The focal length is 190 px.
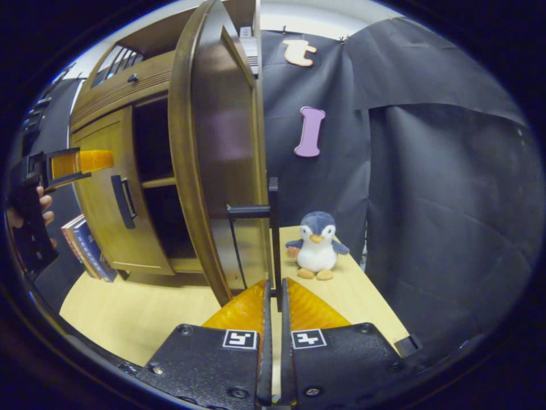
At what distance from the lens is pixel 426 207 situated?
0.511 m

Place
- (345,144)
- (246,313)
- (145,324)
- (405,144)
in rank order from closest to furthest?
1. (246,313)
2. (145,324)
3. (405,144)
4. (345,144)

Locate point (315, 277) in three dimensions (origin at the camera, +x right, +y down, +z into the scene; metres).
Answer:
(0.148, 0.280, 0.570)

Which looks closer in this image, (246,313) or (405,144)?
(246,313)

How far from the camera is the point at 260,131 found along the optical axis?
0.342 meters

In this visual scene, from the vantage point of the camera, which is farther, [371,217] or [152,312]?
[371,217]

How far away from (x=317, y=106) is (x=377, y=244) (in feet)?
3.202

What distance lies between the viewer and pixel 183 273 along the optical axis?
59.6cm

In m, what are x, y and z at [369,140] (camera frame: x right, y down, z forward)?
(0.594, -0.457, 0.952)

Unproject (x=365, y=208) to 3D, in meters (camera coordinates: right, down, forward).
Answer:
(0.594, 0.024, 1.059)

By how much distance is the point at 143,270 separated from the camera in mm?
447

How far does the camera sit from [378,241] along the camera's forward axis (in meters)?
0.920

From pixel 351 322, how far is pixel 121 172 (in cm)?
71.9

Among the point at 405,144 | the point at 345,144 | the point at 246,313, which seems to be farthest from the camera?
the point at 345,144

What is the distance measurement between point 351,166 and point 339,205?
11.69 inches

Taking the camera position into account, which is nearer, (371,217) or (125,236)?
(125,236)

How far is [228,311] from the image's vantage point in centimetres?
8.9

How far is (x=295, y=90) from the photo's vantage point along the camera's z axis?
0.852 meters

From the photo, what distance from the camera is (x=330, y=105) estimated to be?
89.4 cm

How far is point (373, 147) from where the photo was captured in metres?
0.866

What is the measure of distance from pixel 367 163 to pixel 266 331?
1.174m

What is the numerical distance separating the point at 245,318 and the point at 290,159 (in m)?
1.002

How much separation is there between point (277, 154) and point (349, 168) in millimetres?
453
